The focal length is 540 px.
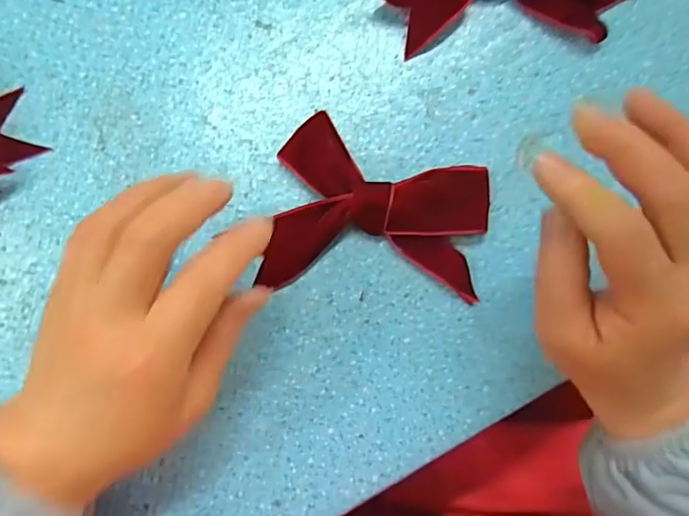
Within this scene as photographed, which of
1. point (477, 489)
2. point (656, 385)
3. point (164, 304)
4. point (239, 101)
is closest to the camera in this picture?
point (164, 304)

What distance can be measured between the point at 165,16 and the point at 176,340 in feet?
0.661

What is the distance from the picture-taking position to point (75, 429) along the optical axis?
208mm

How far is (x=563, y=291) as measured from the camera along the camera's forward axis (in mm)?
228

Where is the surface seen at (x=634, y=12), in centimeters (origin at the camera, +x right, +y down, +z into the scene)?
(17.3, -14.6, 32.4)

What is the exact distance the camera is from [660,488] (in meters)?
0.252

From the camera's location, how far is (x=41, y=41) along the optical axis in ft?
0.998

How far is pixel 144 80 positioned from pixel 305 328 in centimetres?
16.6

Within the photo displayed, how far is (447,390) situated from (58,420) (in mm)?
186

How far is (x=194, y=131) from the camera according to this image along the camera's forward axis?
304 millimetres

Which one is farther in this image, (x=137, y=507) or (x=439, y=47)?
(x=439, y=47)

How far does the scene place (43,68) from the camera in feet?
0.994

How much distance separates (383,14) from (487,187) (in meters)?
0.118

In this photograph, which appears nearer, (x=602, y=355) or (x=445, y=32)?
(x=602, y=355)

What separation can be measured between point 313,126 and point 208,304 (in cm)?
13.3

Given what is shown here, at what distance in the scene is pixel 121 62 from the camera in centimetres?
30.6

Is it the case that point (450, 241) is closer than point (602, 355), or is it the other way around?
point (602, 355)

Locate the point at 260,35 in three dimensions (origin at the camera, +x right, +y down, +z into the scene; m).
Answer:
(-0.048, -0.128, 0.312)

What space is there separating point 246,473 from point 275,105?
0.201 metres

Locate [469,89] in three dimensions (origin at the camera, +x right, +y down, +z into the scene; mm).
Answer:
(73, -98, 315)

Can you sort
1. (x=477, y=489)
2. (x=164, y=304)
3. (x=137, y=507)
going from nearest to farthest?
(x=164, y=304), (x=137, y=507), (x=477, y=489)

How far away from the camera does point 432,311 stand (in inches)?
11.75

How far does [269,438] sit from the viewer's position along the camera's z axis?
0.941 ft
